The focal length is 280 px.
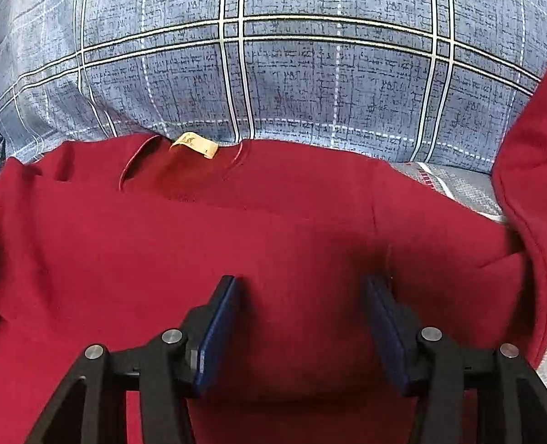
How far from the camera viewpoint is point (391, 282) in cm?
12.0

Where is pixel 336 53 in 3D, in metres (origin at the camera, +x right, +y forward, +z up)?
(0.043, 0.169, 0.120)

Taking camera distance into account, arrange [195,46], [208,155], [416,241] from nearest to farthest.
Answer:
[416,241] → [195,46] → [208,155]

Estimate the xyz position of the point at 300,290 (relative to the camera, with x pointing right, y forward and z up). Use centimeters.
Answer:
(1.1, 11.7, -2.9)

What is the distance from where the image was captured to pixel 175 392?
0.193 ft

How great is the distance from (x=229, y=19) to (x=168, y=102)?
8.8cm

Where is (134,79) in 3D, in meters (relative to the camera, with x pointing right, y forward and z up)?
(-0.124, 0.198, 0.120)

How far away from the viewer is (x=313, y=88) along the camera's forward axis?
0.631ft

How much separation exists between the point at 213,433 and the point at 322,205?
134 mm

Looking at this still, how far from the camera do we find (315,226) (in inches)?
5.24

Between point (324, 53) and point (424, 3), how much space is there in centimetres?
8.8

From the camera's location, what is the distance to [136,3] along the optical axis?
0.519 ft

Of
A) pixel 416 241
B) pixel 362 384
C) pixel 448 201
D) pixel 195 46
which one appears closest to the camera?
pixel 362 384

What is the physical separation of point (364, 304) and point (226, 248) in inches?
2.72

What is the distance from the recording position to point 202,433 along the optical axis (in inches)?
3.44

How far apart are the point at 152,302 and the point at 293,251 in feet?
0.25

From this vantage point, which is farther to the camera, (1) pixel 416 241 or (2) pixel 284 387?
(1) pixel 416 241

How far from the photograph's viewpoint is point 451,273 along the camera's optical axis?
0.12 m

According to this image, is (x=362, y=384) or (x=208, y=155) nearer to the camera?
(x=362, y=384)

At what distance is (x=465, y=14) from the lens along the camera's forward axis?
12.7 centimetres

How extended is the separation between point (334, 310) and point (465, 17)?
221mm

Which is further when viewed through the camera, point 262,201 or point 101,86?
point 101,86

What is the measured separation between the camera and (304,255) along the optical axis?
125 mm
